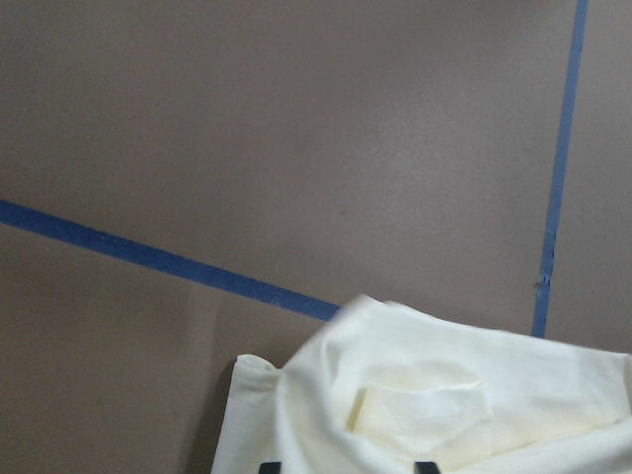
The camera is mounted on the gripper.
What's the z-distance of the point at (35, 178) from the camera? Roughly is fine. -> approximately 22cm
How much extra depth does the point at (450, 93) have over the point at (89, 215)? Roughly is fine. -> approximately 7cm
Could you figure out which of the point at (355, 130) and the point at (334, 409) is farther away? -> the point at (355, 130)
Compute the depth of the point at (508, 347) in camera coordinates. Roughly is fine. -> approximately 26cm
What's the distance from my viewpoint to the point at (197, 404)? Roughly is fine. -> approximately 22cm
how far away is the point at (355, 130) from the point at (89, 215)
Roughly is fine. -> approximately 15cm
